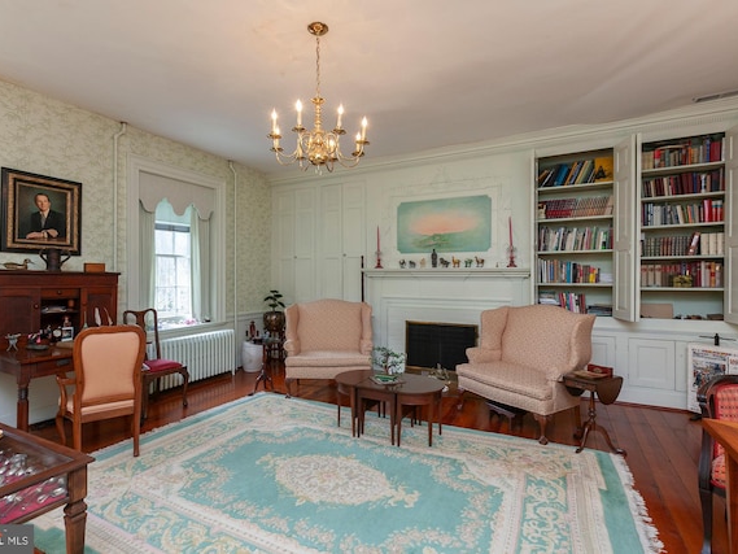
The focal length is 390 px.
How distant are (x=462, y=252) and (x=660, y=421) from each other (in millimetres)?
2609

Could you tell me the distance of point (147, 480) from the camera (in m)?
2.44

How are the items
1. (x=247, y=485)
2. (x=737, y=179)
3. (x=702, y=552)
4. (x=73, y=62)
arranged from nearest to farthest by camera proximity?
1. (x=702, y=552)
2. (x=247, y=485)
3. (x=73, y=62)
4. (x=737, y=179)

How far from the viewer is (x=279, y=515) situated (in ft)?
6.96

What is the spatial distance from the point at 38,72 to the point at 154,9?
4.98 feet

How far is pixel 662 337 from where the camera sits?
4003mm

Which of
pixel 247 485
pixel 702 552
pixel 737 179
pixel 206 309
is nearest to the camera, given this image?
pixel 702 552

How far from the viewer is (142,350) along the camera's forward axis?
111 inches

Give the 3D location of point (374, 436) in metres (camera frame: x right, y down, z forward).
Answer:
(0.04, 1.32, 3.20)

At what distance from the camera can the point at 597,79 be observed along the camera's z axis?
10.7ft

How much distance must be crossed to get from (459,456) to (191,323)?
12.3 feet

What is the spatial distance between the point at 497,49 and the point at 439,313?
3099mm

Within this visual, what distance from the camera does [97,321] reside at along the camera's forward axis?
11.6 ft

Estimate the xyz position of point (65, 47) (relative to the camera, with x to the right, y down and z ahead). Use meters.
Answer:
(-2.17, -1.64, 2.70)

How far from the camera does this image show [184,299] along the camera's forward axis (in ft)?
16.4

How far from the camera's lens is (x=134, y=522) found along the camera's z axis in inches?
80.1

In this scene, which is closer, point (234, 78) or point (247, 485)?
point (247, 485)

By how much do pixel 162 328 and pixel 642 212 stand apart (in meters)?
5.46

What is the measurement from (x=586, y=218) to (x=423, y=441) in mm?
2999

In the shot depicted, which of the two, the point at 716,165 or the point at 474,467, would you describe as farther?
the point at 716,165

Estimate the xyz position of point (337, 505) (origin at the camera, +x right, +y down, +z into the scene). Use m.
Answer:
(-0.18, 1.32, 2.22)

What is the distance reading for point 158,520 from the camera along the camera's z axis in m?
2.05

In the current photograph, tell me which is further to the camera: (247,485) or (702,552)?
(247,485)
